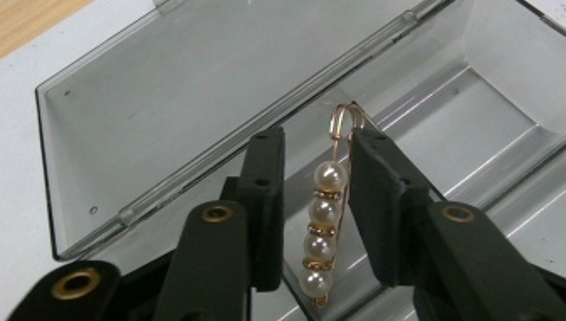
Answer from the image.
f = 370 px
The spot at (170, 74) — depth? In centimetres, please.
19.1
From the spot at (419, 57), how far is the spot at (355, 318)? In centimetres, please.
10.8
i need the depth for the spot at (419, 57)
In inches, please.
6.0
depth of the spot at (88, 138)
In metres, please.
0.184
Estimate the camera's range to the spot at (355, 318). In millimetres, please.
133
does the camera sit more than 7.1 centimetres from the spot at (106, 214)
yes
